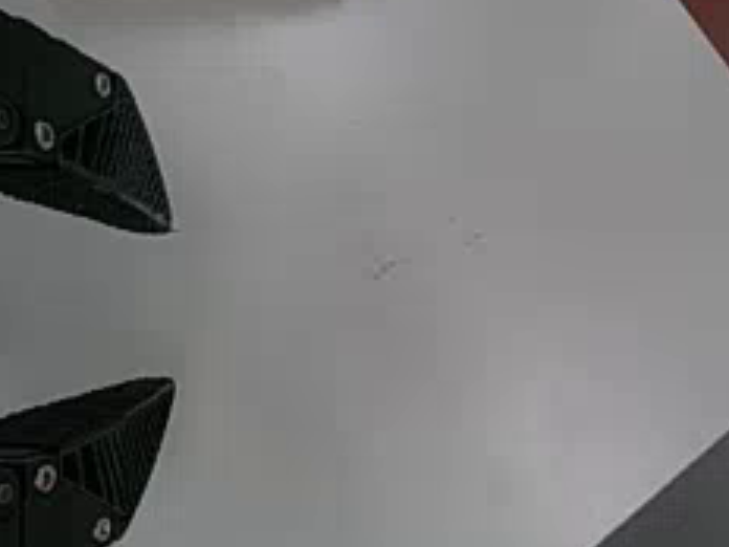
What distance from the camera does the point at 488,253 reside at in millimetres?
308

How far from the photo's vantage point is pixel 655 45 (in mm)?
428

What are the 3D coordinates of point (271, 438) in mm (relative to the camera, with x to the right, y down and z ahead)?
(-32, 58, 238)

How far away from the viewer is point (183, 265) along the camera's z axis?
0.834ft

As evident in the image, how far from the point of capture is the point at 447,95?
0.342 metres

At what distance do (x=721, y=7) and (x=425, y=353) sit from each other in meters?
2.374

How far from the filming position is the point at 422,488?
0.814 ft

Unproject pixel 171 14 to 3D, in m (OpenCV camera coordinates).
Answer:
(-0.082, -0.111, 0.302)

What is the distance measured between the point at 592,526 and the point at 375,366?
0.110 m

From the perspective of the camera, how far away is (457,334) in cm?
28.3

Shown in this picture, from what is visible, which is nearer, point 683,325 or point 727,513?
point 683,325

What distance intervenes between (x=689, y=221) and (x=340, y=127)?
20.2cm

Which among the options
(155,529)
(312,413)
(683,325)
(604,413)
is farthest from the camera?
(683,325)

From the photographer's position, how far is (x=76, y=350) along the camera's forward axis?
0.229 metres

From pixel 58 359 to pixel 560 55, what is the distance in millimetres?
308

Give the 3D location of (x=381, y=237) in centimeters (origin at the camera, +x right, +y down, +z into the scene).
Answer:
(0.8, -1.5, 29.1)

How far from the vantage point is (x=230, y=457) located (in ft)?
0.756

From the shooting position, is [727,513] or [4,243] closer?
[4,243]

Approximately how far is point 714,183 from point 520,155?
0.136 m

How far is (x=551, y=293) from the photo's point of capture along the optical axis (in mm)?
310

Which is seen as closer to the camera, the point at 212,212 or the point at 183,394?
the point at 183,394

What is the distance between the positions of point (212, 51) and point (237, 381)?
14.7 centimetres

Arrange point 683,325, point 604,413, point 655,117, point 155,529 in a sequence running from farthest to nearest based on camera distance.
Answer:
1. point 655,117
2. point 683,325
3. point 604,413
4. point 155,529
